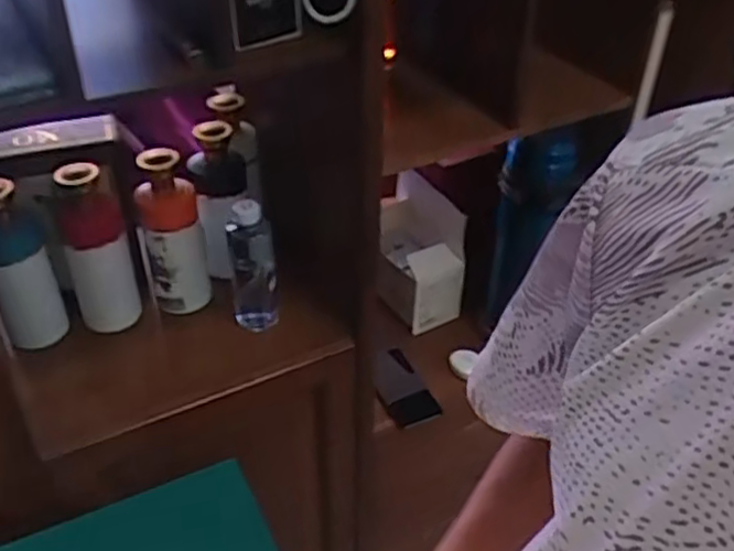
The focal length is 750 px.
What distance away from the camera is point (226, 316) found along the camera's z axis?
1066mm

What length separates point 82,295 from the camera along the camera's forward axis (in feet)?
3.143

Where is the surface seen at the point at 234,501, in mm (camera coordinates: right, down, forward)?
(-151, 257, 853)

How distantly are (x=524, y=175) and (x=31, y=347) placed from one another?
702mm

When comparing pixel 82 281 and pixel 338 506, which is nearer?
pixel 82 281

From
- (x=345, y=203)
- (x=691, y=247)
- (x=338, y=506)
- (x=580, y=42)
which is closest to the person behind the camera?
(x=691, y=247)

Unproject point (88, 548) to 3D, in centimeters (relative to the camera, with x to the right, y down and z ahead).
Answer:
(-30.2, 29.6, 81.6)

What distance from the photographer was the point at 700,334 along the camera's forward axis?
242 millimetres

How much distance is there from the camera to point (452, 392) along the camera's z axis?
1.207m

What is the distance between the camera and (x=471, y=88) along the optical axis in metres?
0.871

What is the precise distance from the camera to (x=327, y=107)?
2.591 feet

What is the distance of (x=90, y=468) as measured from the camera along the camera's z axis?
34.90 inches

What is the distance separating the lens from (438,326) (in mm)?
1340

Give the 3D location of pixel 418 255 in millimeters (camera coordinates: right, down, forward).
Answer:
(85, -34, 1248)

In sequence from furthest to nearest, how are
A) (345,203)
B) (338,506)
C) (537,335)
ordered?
(338,506)
(345,203)
(537,335)

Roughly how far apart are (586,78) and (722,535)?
796mm

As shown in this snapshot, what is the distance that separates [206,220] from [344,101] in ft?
0.997

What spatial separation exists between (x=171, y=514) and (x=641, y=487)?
69.4cm

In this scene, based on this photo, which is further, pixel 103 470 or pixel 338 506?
pixel 338 506

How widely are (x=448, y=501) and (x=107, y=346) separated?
744 millimetres

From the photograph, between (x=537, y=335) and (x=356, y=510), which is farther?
(x=356, y=510)

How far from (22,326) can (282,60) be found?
19.04 inches

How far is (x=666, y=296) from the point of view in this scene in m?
0.264
